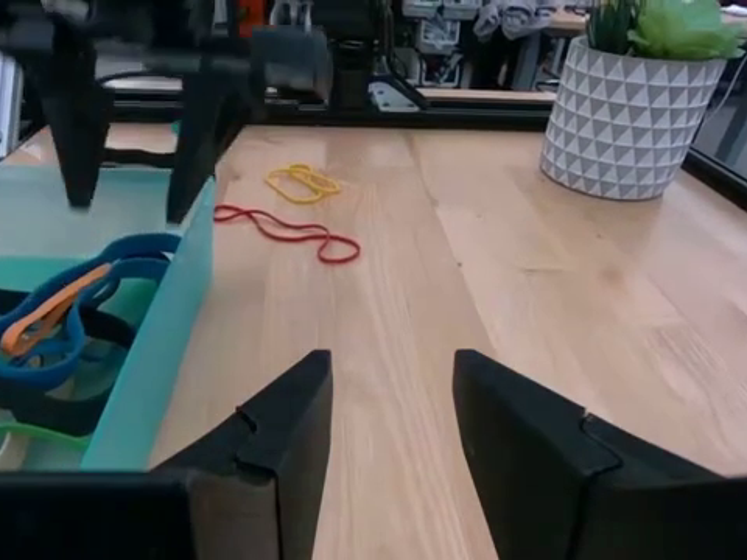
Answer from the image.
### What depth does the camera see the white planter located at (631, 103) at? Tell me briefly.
Somewhere near 42.9 cm.

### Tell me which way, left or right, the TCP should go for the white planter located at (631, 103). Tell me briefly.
Right, as far as I can tell.

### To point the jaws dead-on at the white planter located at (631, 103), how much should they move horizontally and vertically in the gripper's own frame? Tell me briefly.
It's 23.6 cm to the right and 4.9 cm up.

